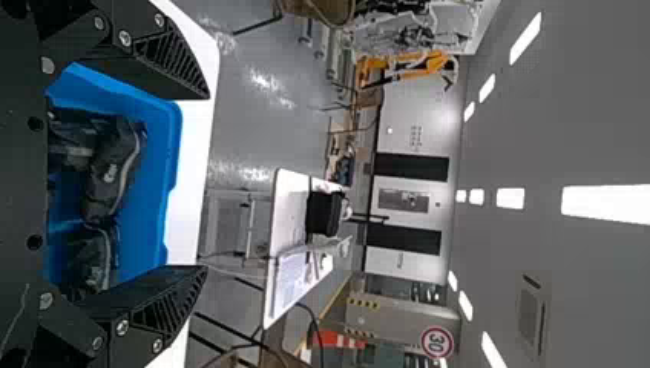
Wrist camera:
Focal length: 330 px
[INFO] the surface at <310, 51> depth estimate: 364 cm
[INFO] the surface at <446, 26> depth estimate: 623 cm
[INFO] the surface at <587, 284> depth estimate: 279 cm
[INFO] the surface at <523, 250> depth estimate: 431 cm
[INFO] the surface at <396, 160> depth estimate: 1051 cm
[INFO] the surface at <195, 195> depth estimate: 64 cm
